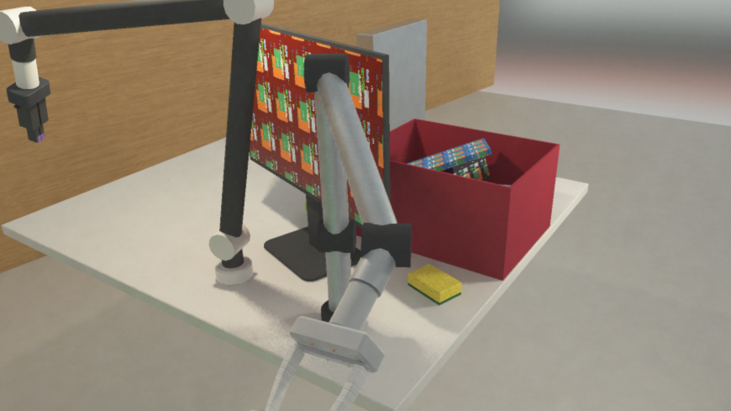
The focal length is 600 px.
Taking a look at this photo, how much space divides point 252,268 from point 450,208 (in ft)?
1.50

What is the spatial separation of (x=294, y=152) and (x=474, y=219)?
0.43 metres

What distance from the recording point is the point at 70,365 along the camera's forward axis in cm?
250.0

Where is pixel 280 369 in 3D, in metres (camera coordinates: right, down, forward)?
(-0.105, 0.203, 0.747)

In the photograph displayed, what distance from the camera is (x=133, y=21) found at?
111.6 cm

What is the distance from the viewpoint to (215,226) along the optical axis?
157.5cm

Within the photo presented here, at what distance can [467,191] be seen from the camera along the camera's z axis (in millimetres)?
1274

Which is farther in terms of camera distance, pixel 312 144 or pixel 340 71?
pixel 312 144

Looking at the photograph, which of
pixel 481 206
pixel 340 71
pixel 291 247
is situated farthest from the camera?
pixel 291 247

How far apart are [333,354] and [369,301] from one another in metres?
0.08

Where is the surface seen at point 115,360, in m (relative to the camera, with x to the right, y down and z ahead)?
(-1.041, 0.644, 2.521)

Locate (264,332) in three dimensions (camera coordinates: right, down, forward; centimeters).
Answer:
(-19.5, 24.5, 116.7)

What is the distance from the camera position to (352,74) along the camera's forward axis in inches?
43.10

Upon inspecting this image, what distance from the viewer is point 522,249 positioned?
4.506 ft

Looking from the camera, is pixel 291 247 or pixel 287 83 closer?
pixel 287 83

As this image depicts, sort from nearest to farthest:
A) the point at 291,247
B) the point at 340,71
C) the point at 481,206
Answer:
1. the point at 340,71
2. the point at 481,206
3. the point at 291,247

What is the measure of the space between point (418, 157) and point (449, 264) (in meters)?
0.40

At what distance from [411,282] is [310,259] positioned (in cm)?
25.1

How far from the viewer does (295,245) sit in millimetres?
1451

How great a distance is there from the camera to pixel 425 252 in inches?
55.23

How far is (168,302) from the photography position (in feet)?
4.15

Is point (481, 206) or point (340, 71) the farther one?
point (481, 206)

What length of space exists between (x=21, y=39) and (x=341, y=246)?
0.76m
